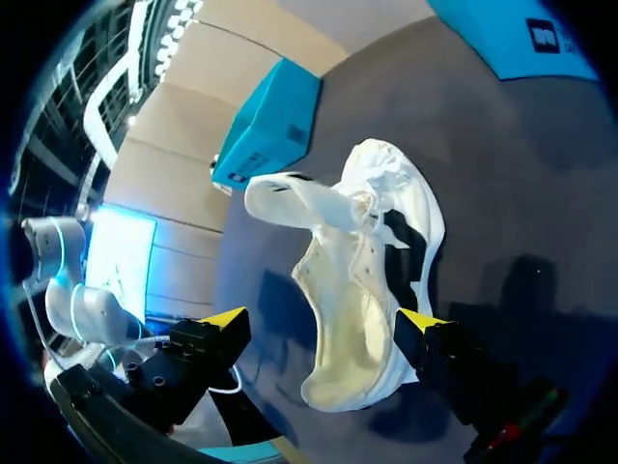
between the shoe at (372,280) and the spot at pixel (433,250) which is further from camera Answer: The spot at pixel (433,250), by depth.
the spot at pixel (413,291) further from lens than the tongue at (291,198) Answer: yes
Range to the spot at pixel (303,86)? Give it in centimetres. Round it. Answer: It's roughly 43 cm from the lens.
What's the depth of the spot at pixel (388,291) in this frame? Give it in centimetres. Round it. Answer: Depth: 13 cm.
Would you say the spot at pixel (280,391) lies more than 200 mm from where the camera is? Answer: yes
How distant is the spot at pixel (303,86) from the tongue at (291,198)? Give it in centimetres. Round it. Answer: Just about 48 cm.
